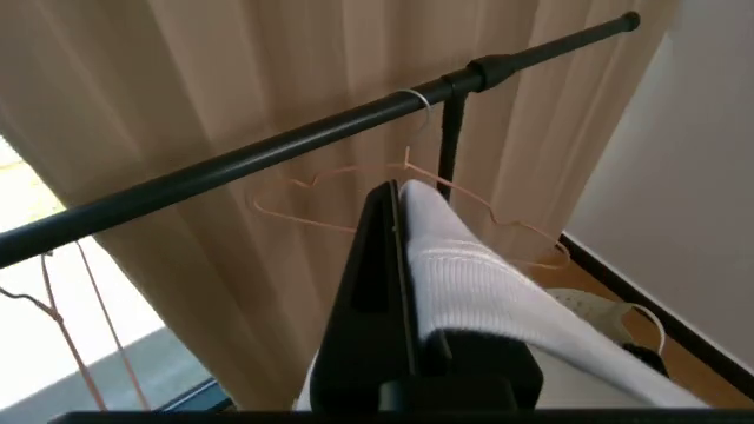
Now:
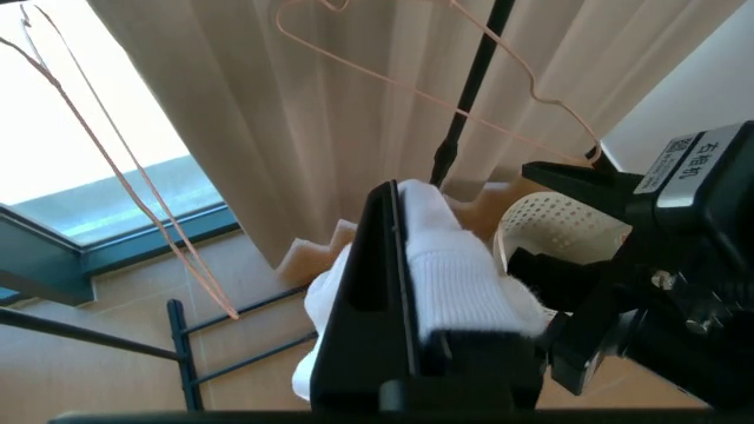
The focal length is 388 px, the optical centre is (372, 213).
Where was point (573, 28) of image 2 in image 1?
[509, 161]
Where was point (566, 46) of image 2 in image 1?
[508, 174]
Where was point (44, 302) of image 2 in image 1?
out of view
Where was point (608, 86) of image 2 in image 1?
[553, 196]
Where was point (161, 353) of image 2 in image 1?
out of view
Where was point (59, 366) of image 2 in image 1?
out of view
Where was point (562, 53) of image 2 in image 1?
[506, 180]
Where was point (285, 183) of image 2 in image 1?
[274, 346]
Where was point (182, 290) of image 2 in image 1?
out of view
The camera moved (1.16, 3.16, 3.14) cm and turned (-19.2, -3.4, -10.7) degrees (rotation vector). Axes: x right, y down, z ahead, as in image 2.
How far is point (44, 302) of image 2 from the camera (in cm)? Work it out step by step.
Match in image 1: out of view, so can't triangulate
Estimated depth: about 133.1 cm
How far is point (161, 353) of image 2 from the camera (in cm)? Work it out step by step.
Match in image 1: out of view, so can't triangulate
Estimated depth: about 109.1 cm
